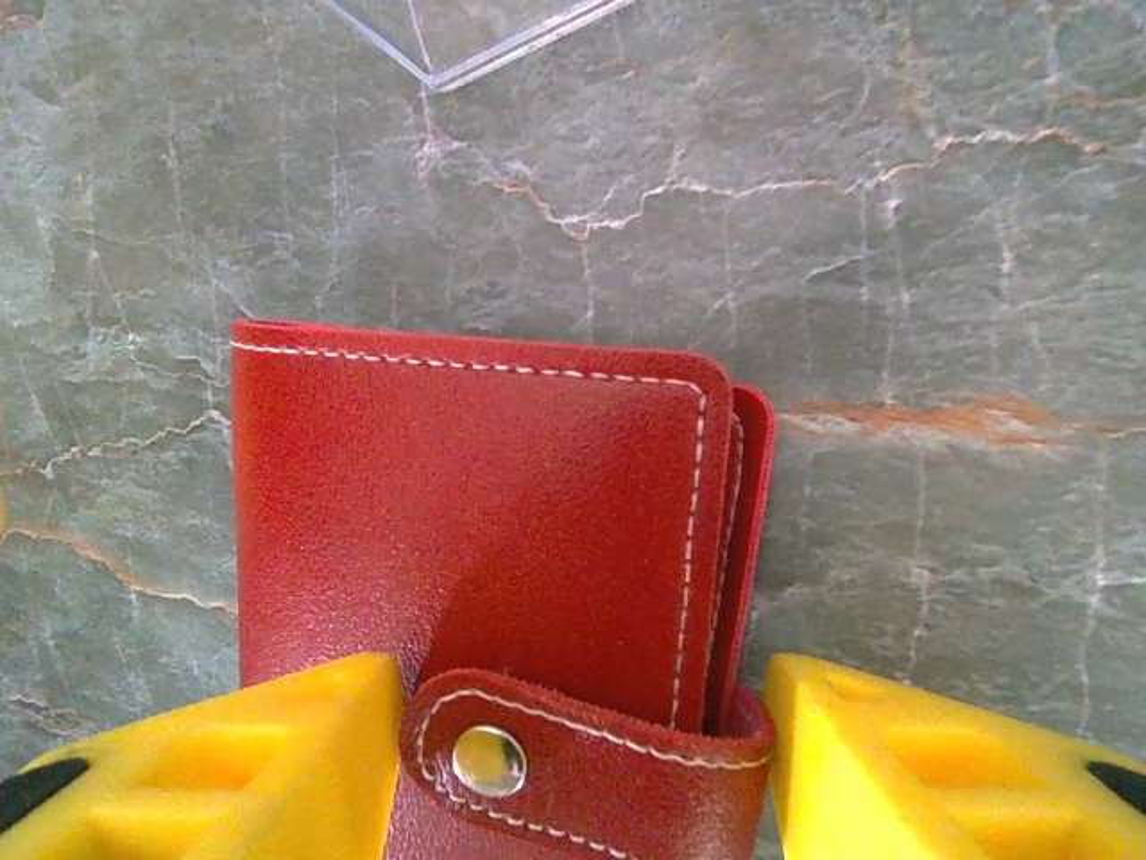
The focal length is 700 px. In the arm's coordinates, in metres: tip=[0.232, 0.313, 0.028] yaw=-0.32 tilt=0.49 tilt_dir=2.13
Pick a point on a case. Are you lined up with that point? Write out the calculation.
Case: pixel (470, 33)
Where the gripper would land: (583, 687)
Offset right in the image ≈ -0.022 m
Offset up in the image ≈ 0.088 m
Image right, in the arm's axes = (cos(yaw), sin(yaw)) = (cos(-0.32), sin(-0.32)) = (0.949, -0.315)
Image up, in the arm's axes = (-sin(yaw), cos(yaw)) = (0.315, 0.949)
Move = offset right × image right + offset up × image up = -0.022 × (0.949, -0.315) + 0.088 × (0.315, 0.949) = (0.007, 0.090) m
Target = tip + move = (0.232, 0.313) + (0.007, 0.090) = (0.239, 0.403) m
Distance to move = √(0.007² + 0.090²) = 0.090 m
Lined up (within 0.02 m)? 0.090 ≥ 0.02, so no
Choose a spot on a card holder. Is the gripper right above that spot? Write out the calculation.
Card holder: pixel (475, 520)
Where the gripper would land: (583, 687)
Offset right in the image ≈ -0.012 m
Offset up in the image ≈ 0.023 m
Image right, in the arm's axes = (cos(yaw), sin(yaw)) = (cos(-0.32), sin(-0.32)) = (0.949, -0.315)
Image up, in the arm's axes = (-sin(yaw), cos(yaw)) = (0.315, 0.949)
Move = offset right × image right + offset up × image up = -0.012 × (0.949, -0.315) + 0.023 × (0.315, 0.949) = (-0.004, 0.026) m
Target = tip + move = (0.232, 0.313) + (-0.004, 0.026) = (0.228, 0.339) m
Distance to move = √((-0.004)² + 0.026²) = 0.026 m
Lined up (within 0.02 m)? 0.026 ≥ 0.02, so no
